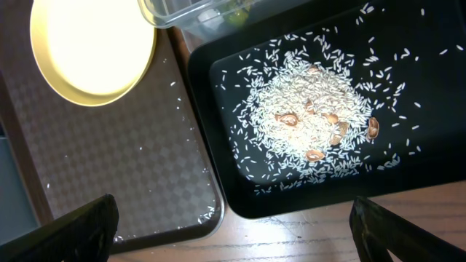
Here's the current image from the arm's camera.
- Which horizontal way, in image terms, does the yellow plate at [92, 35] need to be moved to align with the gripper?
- Right.
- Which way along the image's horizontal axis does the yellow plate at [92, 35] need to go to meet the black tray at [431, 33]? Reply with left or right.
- Right.
